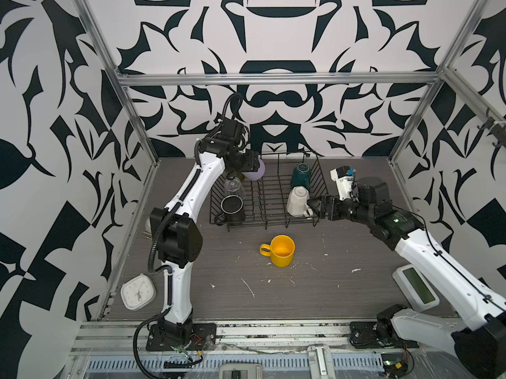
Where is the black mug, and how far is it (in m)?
(232, 213), 0.898 m
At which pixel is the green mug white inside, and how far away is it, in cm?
(301, 176), 101.4 cm
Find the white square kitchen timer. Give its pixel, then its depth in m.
(140, 291), 0.812 m
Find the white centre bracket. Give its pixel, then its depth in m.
(322, 371), 0.682 m
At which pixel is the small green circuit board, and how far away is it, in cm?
(395, 366), 71.4 cm
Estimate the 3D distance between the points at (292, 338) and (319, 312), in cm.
11.7
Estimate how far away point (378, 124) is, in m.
1.140
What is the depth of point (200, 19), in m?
0.818
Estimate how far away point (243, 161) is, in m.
0.789
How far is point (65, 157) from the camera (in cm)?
72.6
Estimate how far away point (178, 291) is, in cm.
59.9
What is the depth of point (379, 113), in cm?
109.6
